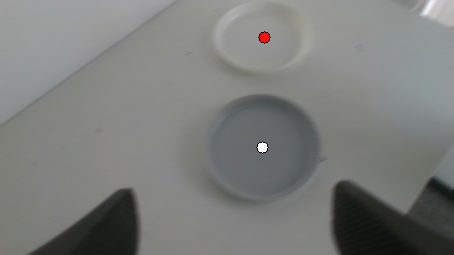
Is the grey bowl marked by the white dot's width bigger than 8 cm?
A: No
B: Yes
B
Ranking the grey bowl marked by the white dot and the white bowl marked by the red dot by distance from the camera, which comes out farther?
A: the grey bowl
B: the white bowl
B
